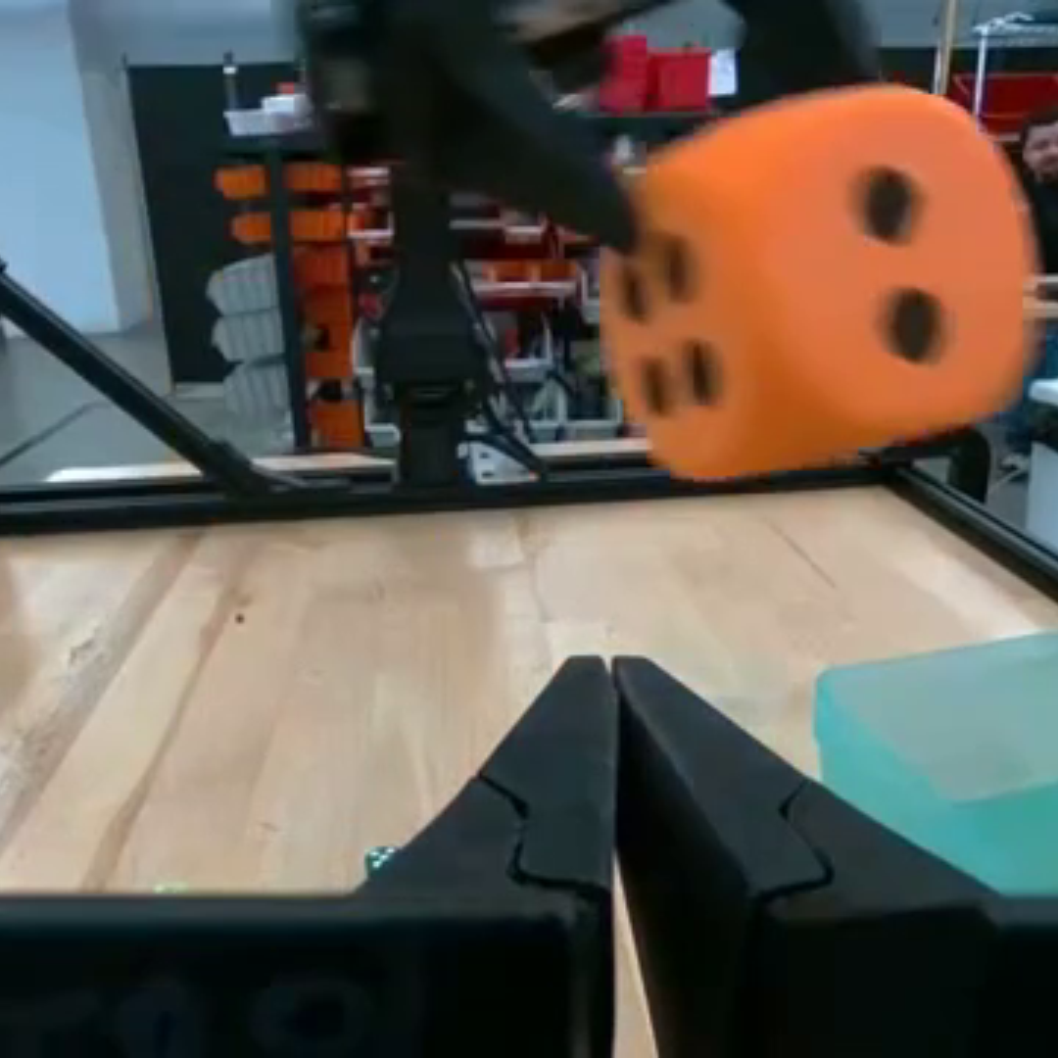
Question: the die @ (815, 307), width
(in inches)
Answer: 4.1 in.

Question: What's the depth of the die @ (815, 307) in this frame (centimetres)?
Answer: 20.8 cm.

